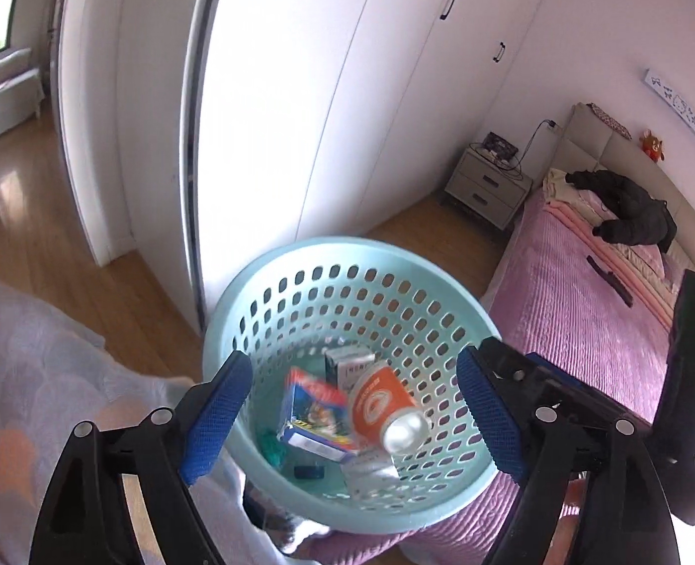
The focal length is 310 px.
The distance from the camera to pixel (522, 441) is 6.5cm.
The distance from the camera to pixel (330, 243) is 27.7cm.
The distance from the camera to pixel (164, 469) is 5.2cm.
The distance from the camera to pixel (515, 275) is 83.2cm.
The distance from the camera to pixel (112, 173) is 76.7cm.
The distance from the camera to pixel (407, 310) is 32.8cm.
